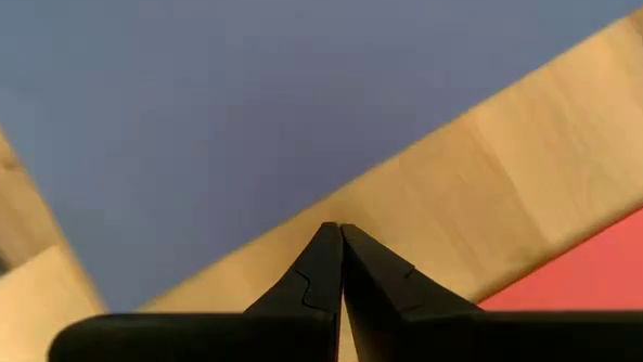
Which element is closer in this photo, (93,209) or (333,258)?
(333,258)

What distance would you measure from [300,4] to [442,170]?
0.224 ft

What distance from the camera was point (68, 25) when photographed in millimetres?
106

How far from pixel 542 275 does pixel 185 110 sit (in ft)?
0.41

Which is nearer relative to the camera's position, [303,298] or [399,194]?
[303,298]

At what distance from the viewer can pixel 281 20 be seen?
0.357 feet

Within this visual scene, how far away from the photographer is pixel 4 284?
0.11m

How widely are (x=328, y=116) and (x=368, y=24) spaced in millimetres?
32

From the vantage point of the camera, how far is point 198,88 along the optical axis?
10.8 centimetres

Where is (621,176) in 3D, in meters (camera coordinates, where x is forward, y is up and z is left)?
(0.114, 0.002, -0.096)

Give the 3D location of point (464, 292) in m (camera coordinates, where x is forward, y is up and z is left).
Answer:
(0.113, -0.035, -0.045)

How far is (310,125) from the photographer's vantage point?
11.0 cm

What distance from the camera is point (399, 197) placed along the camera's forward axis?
111 millimetres

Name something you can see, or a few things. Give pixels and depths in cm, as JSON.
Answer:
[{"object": "red sheet", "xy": [583, 270], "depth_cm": 11.3}]

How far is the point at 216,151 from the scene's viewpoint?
0.11 metres

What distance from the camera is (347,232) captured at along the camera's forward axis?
9.6 cm
